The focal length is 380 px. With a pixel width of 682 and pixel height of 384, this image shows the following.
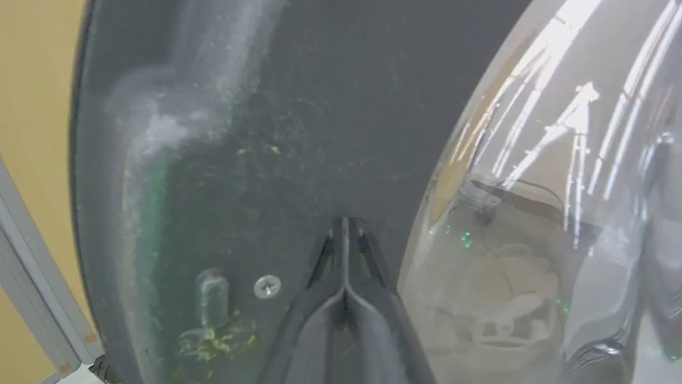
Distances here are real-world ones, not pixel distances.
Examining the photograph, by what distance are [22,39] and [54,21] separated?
4.7 cm

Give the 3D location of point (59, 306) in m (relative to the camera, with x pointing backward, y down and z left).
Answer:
(-0.632, 0.193, 0.475)

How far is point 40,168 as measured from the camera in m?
0.56

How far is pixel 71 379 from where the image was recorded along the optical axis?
0.73m

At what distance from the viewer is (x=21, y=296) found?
0.59 m

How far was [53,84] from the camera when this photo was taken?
542 mm

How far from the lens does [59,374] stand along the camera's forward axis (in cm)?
66.1

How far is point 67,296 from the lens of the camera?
25.03 inches

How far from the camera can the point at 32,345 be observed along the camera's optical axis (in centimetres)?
61.8

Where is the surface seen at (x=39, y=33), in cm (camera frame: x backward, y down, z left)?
(-51.7, -21.5, 40.9)

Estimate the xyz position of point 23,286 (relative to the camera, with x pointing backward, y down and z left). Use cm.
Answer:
(-58.9, 15.0, 50.1)

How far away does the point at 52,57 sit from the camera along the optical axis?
533 mm

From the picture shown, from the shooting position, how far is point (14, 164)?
0.54 metres
